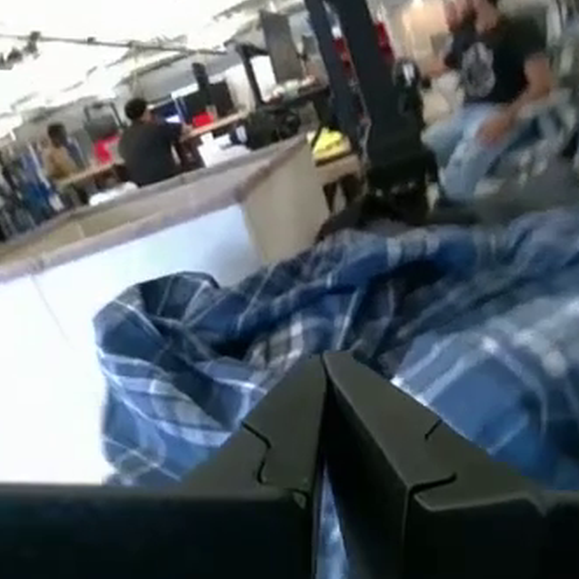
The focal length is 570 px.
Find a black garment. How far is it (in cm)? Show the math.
Pixel: (488, 55)
Edges: (495, 28), (495, 102)
Apparent size = 102 - 28 = 74 px
Real size: about 32.7 cm
Distance from the camera = focal length * real size / apparent size = 570 * 32.7 / 74 = 251.9 cm
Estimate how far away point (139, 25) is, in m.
4.507
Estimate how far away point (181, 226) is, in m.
0.322
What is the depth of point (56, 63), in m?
4.376
